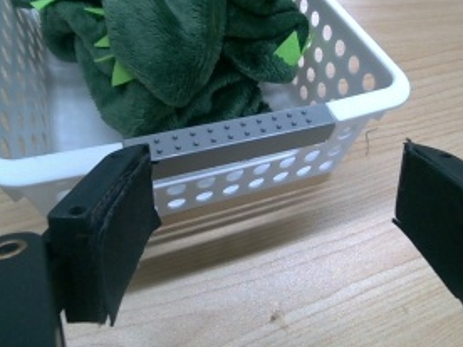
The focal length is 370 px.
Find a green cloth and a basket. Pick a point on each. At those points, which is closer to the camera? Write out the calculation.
Green cloth: at (197, 19), depth ~ 14.5 cm
Basket: at (41, 138), depth ~ 18.5 cm
Comparison: 14.5 < 18.5
Closer: green cloth
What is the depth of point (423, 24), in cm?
34.1
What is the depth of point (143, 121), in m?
0.162
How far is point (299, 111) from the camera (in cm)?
14.3
